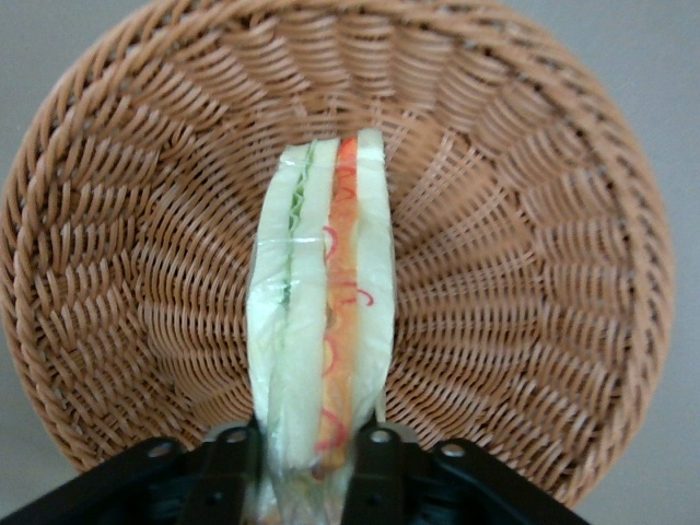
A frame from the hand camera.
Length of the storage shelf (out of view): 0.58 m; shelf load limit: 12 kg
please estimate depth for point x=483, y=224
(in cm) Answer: 20.9
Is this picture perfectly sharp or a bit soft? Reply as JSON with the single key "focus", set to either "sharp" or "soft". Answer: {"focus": "soft"}
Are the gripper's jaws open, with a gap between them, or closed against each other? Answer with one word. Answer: Open
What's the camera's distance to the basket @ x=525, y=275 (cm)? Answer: 21.2
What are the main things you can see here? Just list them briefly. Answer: Wrapped sandwich, wicker basket, black gripper jaws
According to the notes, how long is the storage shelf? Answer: The storage shelf is 0.58 m long.
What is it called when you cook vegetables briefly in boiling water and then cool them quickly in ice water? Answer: Blanching
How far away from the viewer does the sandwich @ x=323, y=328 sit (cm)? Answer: 13.3
